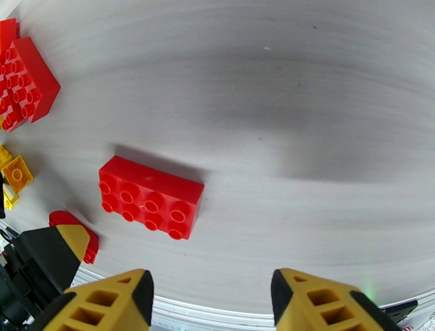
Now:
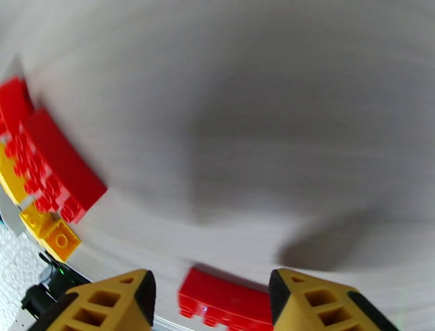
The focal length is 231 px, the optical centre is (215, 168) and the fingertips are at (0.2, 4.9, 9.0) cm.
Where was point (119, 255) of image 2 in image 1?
[62, 174]
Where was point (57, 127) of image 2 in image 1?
[35, 47]
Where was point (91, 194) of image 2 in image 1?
[49, 86]
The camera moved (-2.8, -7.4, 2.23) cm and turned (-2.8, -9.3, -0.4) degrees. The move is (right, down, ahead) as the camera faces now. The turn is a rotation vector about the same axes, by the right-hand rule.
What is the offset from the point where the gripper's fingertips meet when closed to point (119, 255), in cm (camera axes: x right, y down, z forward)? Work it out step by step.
Match in image 1: (62, 174)
Lens distortion: too large to triangulate
Depth by eye ≈ 16.2 cm
Right of the camera ≈ -7.7 cm
Down from the camera ≈ 7.0 cm
Offset = (right, down, depth) − fingertips = (-7.7, 7.0, 16.2) − (0.2, 4.9, 9.0) = (-7.9, 2.1, 7.2) cm
Between the fingers? no
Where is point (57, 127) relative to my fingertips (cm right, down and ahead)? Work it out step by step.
Match in image 1: (35, 47)
Lens distortion: too large to triangulate
Depth by eye ≈ 10.1 cm
Right of the camera ≈ -8.7 cm
Down from the camera ≈ -2.2 cm
Offset = (right, down, depth) − fingertips = (-8.7, -2.2, 10.1) − (0.2, 4.9, 9.0) = (-8.9, -7.1, 1.1) cm
Between the fingers? no
